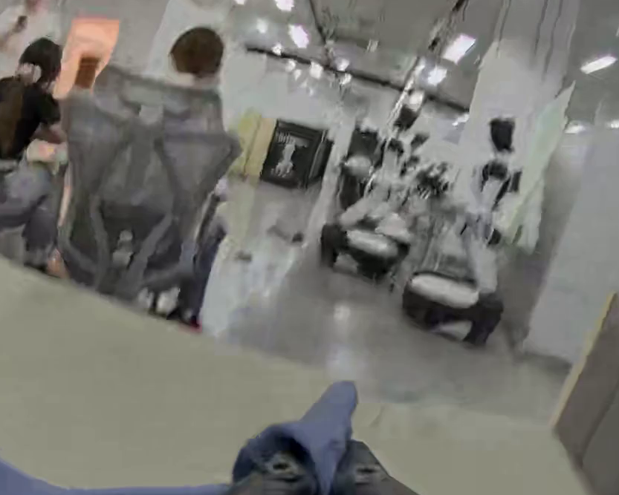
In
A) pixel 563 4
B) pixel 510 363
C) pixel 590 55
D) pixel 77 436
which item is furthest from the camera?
pixel 590 55

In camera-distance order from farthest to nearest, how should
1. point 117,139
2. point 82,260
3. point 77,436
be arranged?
point 82,260
point 117,139
point 77,436

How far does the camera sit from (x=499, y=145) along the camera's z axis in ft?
8.733

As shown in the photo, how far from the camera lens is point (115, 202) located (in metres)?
1.150

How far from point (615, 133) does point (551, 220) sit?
83.7 centimetres

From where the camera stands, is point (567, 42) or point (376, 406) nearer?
point (376, 406)

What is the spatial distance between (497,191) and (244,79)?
624.4cm

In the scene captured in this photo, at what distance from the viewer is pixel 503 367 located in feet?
8.099

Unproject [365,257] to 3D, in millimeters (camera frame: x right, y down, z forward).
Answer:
(479, 82, 3614)

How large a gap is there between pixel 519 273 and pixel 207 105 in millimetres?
3000

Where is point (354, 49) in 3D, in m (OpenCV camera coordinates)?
(0.863, -3.954, 7.812)

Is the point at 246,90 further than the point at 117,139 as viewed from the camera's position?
Yes

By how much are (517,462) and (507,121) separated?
2.484 metres

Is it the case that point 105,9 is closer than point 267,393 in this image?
No

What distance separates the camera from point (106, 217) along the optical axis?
3.838 feet

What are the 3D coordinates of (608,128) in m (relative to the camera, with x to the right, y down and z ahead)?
(2.030, -0.837, 2.350)

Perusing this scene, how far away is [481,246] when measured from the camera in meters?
2.769

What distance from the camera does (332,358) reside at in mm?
2104

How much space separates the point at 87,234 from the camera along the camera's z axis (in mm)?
1205

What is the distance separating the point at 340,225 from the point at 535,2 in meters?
4.468

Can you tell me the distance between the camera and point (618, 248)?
2447mm

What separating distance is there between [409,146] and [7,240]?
300.4 centimetres

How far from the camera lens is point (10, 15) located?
7.381ft
